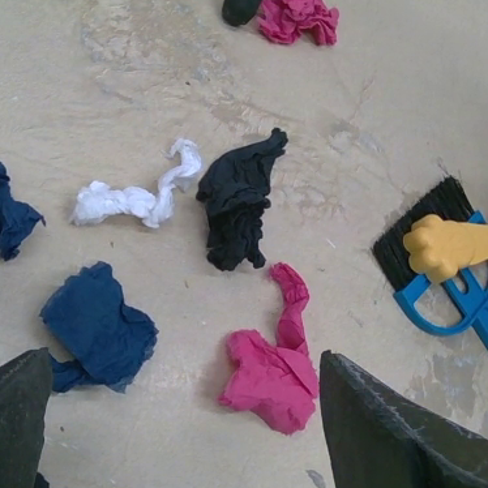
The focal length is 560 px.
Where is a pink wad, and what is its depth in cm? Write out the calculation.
Position in the image: (273, 381)
Edges: (227, 341), (308, 352)
Size in pixels = √((308 − 227)² + (352 − 341)²) = 82 px
Real size ≈ 4.1 cm
Distance from the camera = focal length × real size ÷ size in pixels = 560 × 4.1 ÷ 82 = 28.0 cm
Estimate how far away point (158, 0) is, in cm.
31.2
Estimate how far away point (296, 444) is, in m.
0.28
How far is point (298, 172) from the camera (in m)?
0.33
